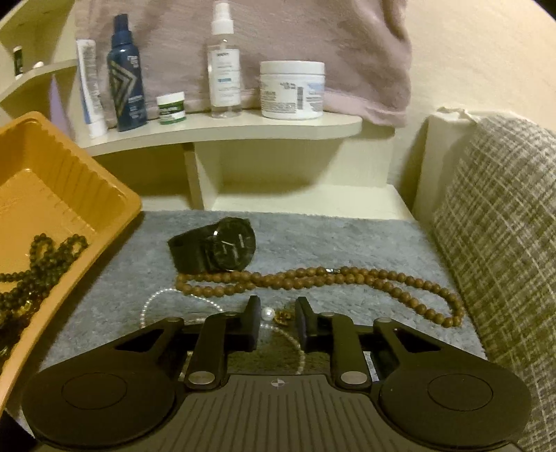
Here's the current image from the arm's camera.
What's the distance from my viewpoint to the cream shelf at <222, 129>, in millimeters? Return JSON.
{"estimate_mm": 212}
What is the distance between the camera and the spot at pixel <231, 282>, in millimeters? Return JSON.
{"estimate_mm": 191}
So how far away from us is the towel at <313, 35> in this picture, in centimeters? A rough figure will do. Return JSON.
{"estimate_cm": 21}
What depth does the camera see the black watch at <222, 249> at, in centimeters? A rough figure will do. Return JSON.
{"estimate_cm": 19}
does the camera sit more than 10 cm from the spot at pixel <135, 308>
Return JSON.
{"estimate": true}
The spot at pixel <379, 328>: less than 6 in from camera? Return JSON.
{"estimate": true}
